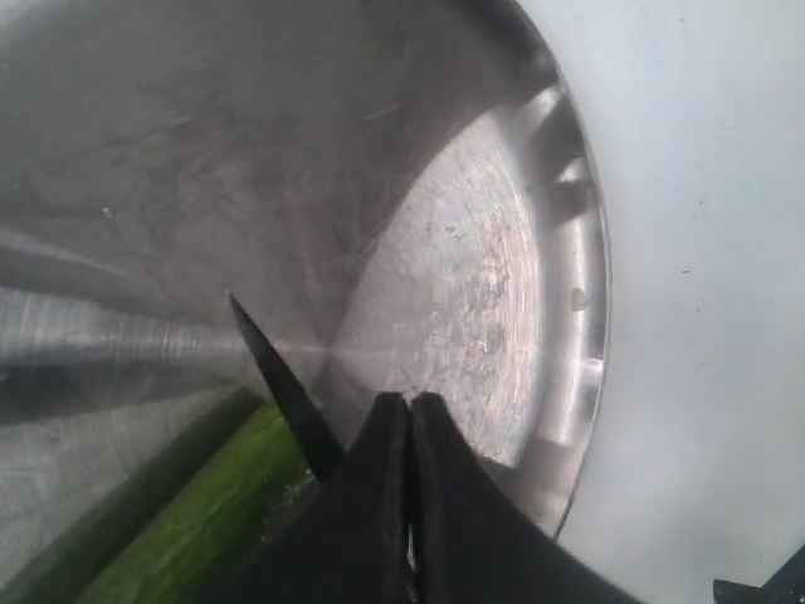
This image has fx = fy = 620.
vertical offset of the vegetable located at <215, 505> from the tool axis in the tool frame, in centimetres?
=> Down by 3.3 cm.
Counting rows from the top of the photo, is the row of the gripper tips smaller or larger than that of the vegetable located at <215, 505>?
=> Smaller.
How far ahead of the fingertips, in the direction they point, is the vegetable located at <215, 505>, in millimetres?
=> 20 mm.
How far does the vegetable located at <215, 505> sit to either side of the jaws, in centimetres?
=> Left by 4.6 cm.
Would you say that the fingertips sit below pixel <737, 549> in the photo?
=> No.
